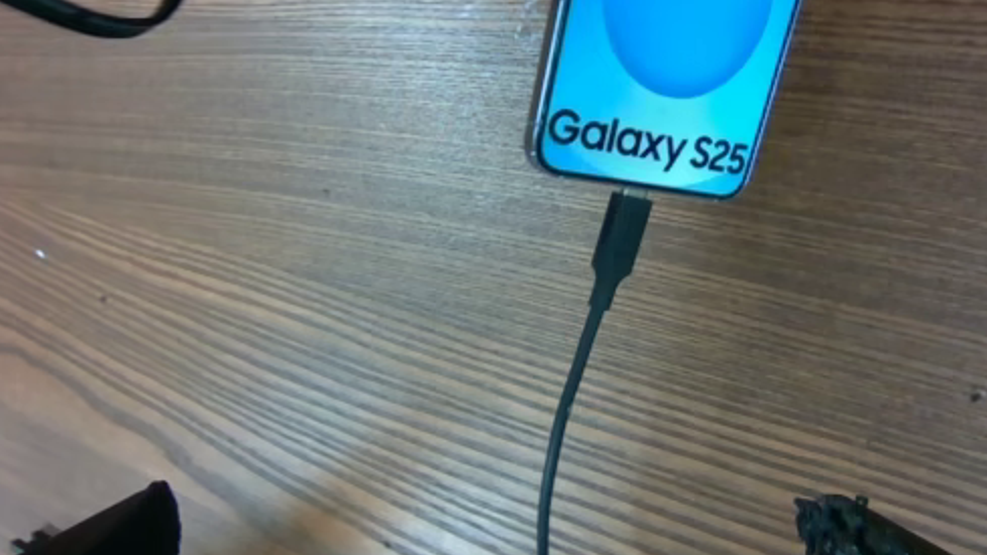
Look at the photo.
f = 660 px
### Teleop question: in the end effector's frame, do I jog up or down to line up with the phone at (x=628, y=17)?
up

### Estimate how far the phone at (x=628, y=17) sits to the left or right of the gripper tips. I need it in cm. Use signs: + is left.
-3.1

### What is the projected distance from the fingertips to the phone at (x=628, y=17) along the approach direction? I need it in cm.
9.4

